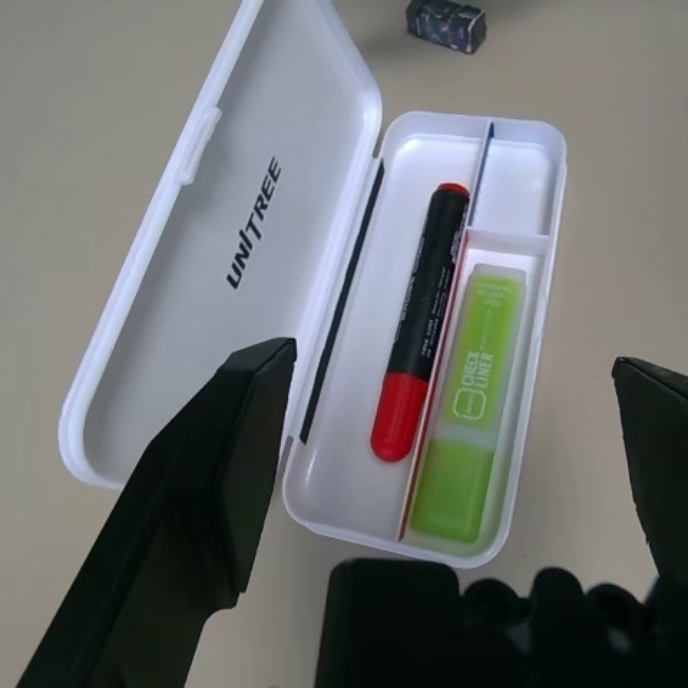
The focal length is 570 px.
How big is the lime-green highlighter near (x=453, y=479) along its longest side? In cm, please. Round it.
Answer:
The maximum extent of the lime-green highlighter near (x=453, y=479) is roughly 11 cm.
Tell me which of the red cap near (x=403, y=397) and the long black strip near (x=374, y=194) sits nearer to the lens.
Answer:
Weighing the red cap near (x=403, y=397) against the long black strip near (x=374, y=194) for camera distance, the nearer is the red cap.
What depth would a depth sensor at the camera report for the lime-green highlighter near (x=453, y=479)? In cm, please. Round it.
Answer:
The depth of the lime-green highlighter near (x=453, y=479) is 21 cm.
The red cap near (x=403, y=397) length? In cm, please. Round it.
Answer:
From one end to the other, the red cap near (x=403, y=397) is roughly 3 cm.
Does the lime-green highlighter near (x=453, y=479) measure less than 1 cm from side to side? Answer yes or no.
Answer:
no
